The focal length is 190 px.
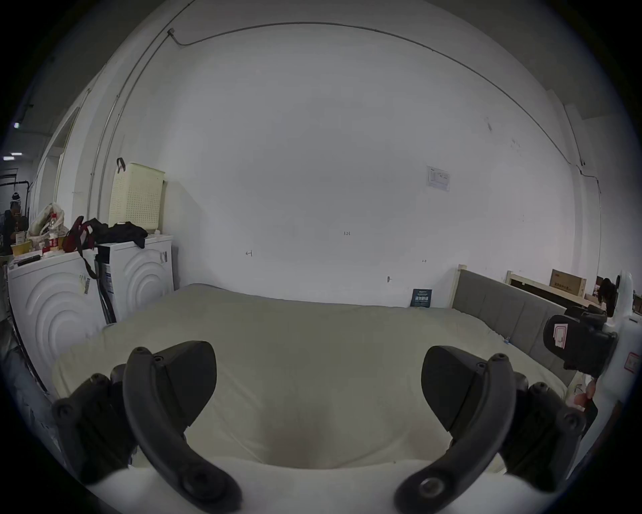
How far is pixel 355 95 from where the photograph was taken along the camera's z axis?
1096mm

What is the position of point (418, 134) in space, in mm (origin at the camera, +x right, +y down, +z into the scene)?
(759, -967, 1155)

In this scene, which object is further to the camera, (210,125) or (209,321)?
(210,125)

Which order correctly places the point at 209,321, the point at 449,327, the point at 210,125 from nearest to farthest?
the point at 209,321 < the point at 449,327 < the point at 210,125

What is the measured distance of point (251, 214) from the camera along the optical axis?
121.9 centimetres

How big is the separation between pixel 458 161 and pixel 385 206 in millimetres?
850

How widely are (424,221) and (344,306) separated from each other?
850mm

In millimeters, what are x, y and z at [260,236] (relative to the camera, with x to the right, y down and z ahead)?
(-412, -143, 1243)

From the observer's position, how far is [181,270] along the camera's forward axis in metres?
1.26

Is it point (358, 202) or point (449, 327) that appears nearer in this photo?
point (449, 327)

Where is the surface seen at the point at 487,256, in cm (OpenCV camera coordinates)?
(154.3, -0.9, 132.0)

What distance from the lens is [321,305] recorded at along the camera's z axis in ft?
3.89

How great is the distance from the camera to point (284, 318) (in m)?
0.95

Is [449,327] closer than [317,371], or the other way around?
[317,371]

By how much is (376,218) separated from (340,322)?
72.9 cm

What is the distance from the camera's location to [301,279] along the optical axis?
1.29 metres

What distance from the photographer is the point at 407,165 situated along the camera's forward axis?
1.20 m

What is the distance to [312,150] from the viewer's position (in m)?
1.17

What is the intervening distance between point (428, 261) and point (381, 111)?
1.22 m

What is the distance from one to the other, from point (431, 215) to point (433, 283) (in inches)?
21.17

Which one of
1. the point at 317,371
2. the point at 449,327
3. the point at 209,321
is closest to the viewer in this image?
the point at 317,371

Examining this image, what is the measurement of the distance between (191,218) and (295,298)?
39.58 inches

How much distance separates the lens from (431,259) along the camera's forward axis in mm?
1303
